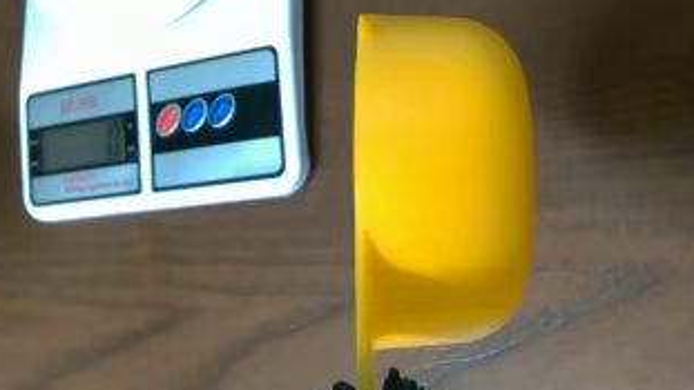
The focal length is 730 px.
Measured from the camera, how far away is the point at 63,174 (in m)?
0.342

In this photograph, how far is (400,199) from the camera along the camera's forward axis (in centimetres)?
9.6

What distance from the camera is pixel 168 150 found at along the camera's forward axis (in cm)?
31.9

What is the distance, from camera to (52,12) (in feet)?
1.152

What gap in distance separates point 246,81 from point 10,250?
0.541ft

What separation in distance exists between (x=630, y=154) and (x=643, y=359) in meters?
0.072

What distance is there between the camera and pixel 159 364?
1.058 feet

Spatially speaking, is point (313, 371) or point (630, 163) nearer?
point (630, 163)

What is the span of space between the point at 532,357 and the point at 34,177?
0.803 ft

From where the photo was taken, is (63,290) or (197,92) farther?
(63,290)

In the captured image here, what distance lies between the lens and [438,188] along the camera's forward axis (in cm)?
9.7

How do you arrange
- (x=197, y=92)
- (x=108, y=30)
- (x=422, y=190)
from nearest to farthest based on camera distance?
(x=422, y=190), (x=197, y=92), (x=108, y=30)

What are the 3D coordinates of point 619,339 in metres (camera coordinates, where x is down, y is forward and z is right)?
(0.050, 0.248, 0.094)

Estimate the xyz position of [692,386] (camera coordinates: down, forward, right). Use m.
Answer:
(0.063, 0.236, 0.114)

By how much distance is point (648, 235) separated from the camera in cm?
25.0

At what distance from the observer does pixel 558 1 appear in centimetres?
27.7

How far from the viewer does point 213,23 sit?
12.34 inches

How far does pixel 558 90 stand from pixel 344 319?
0.399ft

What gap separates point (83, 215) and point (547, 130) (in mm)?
211

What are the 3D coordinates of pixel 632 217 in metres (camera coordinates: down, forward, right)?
(0.008, 0.253, 0.100)

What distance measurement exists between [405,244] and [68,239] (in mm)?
299

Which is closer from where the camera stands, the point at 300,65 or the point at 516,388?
the point at 516,388

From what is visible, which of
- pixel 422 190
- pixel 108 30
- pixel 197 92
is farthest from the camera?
pixel 108 30
